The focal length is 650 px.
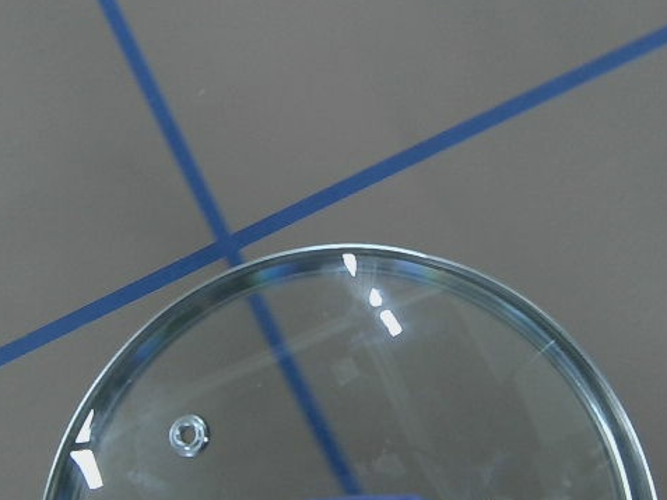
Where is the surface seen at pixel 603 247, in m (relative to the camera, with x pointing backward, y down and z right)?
(-0.375, -0.001, 0.154)

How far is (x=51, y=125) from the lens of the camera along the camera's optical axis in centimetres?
38.3

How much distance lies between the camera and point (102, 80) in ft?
1.256

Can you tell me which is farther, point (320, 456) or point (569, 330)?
point (569, 330)

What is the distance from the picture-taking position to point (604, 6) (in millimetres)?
379

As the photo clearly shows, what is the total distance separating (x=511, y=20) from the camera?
380mm

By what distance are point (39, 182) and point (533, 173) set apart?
290 millimetres

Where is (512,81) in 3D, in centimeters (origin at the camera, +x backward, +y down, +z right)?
(-37.8, -9.8, 10.4)

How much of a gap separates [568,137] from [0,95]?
337 millimetres

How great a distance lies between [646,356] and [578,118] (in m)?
0.142

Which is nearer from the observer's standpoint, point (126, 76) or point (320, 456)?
point (320, 456)

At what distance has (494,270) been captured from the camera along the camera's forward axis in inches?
14.78

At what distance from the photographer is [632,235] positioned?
1.230ft

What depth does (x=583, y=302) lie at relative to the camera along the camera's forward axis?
374 mm

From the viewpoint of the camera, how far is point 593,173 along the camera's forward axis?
14.81 inches

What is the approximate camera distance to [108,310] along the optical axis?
37.8cm

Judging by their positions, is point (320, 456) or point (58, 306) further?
point (58, 306)

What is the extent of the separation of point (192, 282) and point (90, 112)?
119 millimetres

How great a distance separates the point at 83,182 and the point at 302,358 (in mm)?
167

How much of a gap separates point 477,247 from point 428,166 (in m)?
0.055

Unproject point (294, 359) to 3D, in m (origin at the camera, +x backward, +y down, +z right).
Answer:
(-0.351, 0.059, -0.021)
